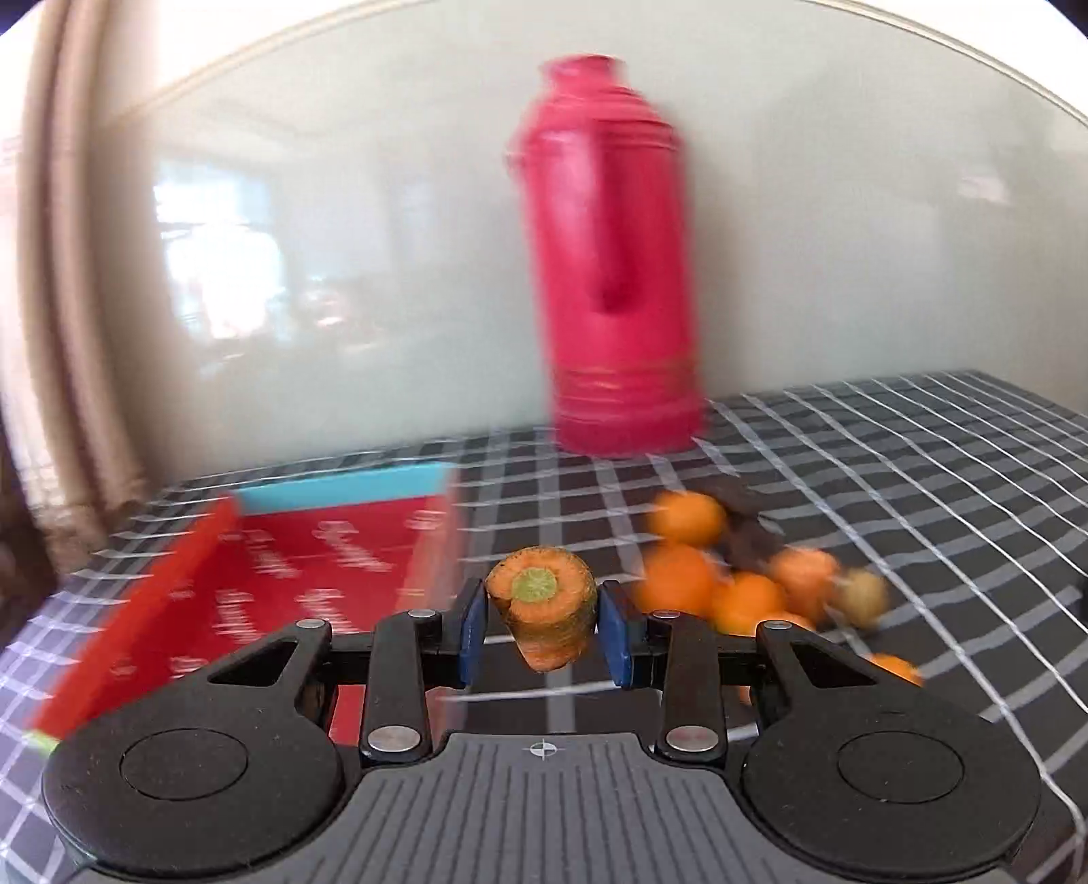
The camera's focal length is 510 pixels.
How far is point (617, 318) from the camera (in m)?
0.378
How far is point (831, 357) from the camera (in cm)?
53.3
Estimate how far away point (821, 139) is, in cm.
43.7
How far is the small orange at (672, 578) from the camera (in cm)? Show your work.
Physical size ≈ 3.4 cm
Edges: (643, 576), (717, 582)
Apparent size = √((717 - 643)² + (582 - 576)²) = 74 px
Distance = focal length × physical size / apparent size = 510 × 3.4 / 74 = 23.4 cm
